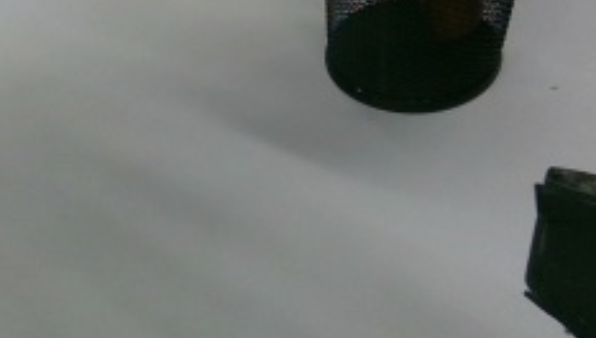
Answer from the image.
What's the camera depth reading for the point at [44, 62], in millimetres? Answer: 311
What's the camera depth reading for the point at [415, 154], in millimetres? Answer: 250
What's the camera depth reading for the point at [200, 49], in millimetres? Answer: 307
